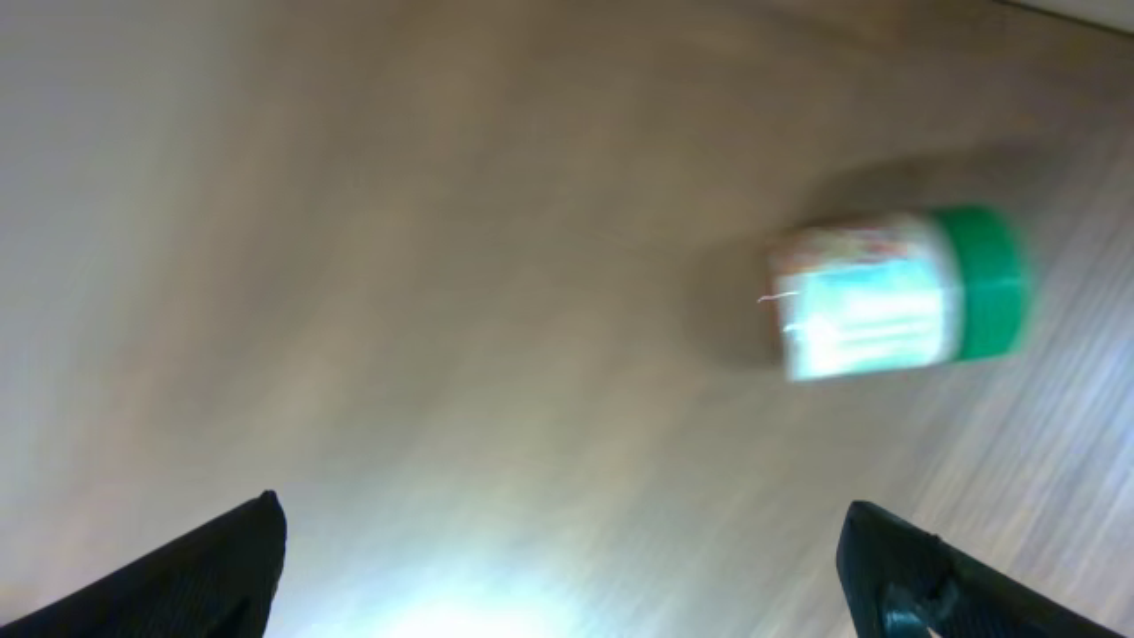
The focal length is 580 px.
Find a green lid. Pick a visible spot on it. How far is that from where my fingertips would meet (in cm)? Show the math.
Where the fingertips would meet: pixel (560, 528), depth ≈ 9.5 cm
Green lid: pixel (989, 263), depth ≈ 24.5 cm
Ahead = object depth − fingertip depth = 24.5 − 9.5 = 15.0 cm
Right of the fingertips ≈ 18.4 cm
Down from the fingertips ≈ -5.8 cm
Total distance = √(ahead² + right² + down²) = √(15.0² + 18.4² + (-5.8)²) = 24.4 cm
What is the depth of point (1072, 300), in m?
0.264
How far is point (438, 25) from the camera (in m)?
0.381
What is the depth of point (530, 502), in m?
0.338
